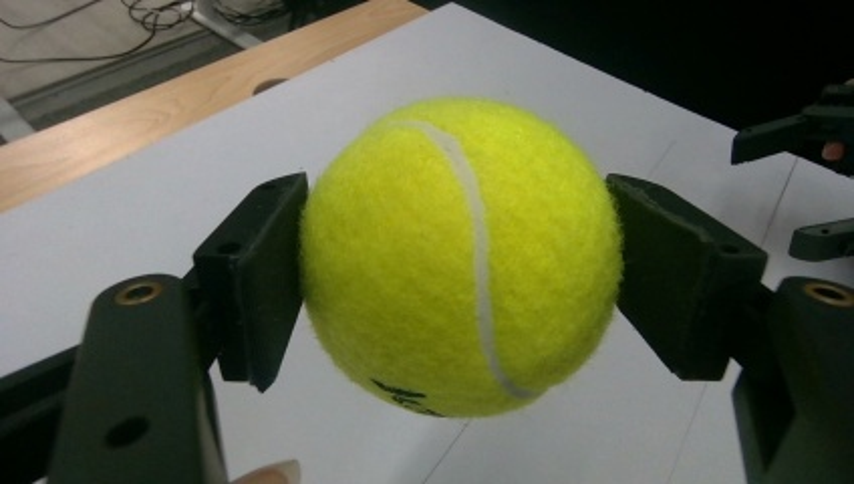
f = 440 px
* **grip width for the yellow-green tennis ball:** 6.6cm
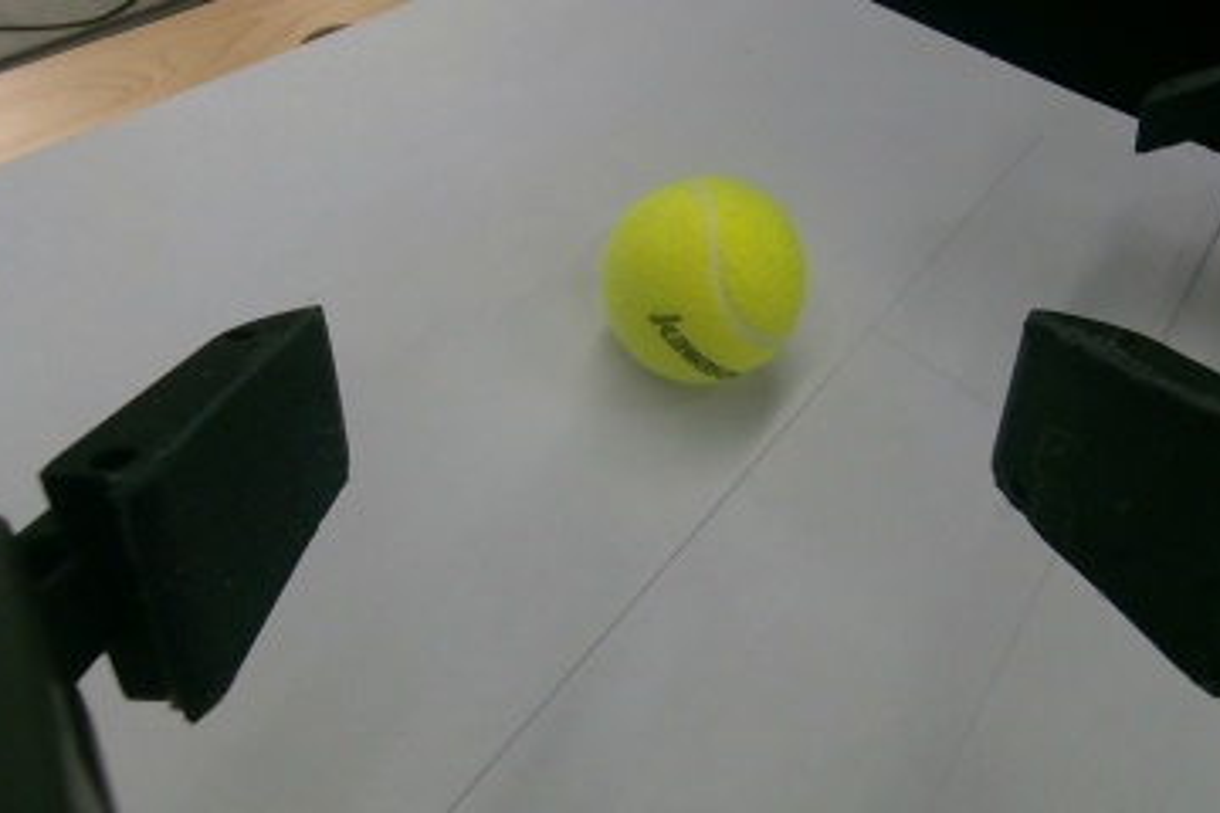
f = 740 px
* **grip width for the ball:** 6.1cm
